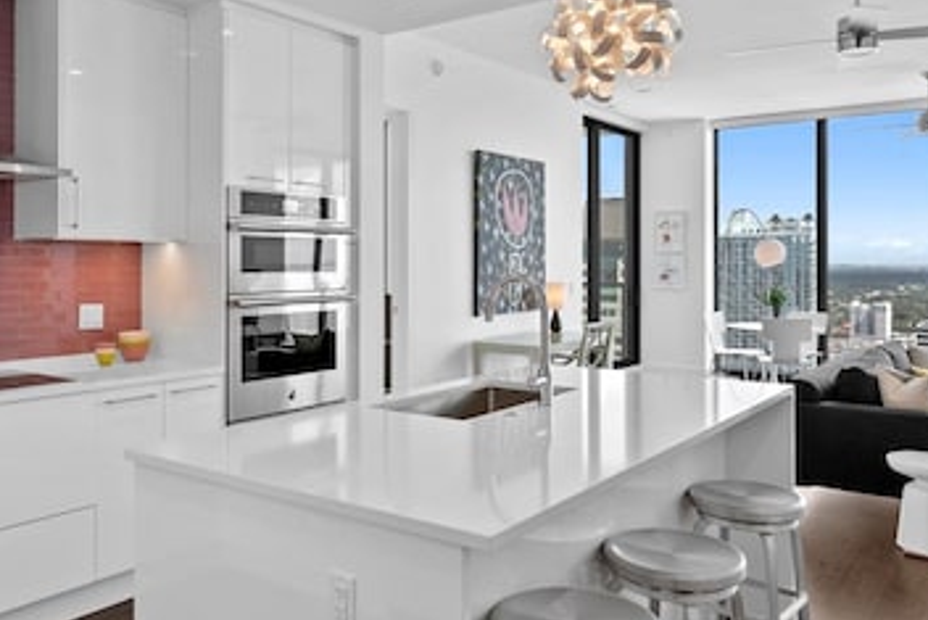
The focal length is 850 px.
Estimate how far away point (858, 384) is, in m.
4.527
